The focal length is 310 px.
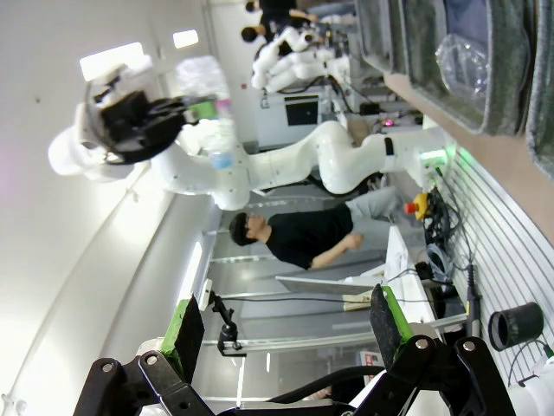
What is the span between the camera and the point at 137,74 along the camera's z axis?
8.566 feet

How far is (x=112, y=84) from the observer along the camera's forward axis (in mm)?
411

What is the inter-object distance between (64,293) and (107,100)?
1.827m

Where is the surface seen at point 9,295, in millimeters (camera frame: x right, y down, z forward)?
(-1454, 431, 1254)

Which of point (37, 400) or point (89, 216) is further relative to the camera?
point (89, 216)

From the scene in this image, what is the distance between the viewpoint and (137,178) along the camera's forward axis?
263.1 centimetres

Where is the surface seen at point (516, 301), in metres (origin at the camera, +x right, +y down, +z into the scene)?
(0.535, 0.187, 0.537)

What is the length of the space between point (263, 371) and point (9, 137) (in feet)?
10.040

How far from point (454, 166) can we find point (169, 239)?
2.882 meters

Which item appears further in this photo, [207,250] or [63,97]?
[207,250]

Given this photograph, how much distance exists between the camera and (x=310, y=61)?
2196 millimetres

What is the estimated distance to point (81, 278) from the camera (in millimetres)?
1885

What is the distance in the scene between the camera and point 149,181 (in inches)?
113.27

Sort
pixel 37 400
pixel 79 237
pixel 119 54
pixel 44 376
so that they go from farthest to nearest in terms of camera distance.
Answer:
pixel 119 54
pixel 79 237
pixel 44 376
pixel 37 400

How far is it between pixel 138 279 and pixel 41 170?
131.6cm

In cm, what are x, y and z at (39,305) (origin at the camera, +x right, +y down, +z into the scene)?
(-139.8, 52.9, 146.2)

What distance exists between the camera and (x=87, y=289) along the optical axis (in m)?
1.923

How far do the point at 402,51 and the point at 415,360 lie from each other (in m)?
0.685

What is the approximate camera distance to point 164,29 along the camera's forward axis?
3230mm

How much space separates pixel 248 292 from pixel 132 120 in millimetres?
3711

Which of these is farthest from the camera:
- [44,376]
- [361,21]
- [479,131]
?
[44,376]

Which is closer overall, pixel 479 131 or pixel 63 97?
pixel 479 131

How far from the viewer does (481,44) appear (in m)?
0.364
